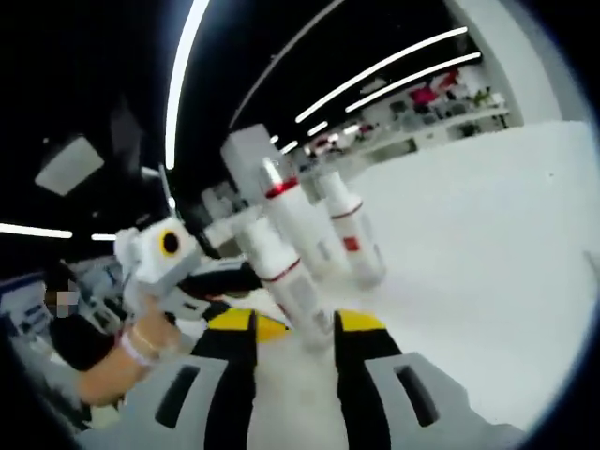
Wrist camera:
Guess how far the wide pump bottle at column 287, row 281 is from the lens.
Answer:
The wide pump bottle at column 287, row 281 sits about 12.6 cm away.
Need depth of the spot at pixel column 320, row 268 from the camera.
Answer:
The depth is 25.4 cm.
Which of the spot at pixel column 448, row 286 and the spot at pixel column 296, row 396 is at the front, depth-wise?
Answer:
The spot at pixel column 296, row 396, I think.
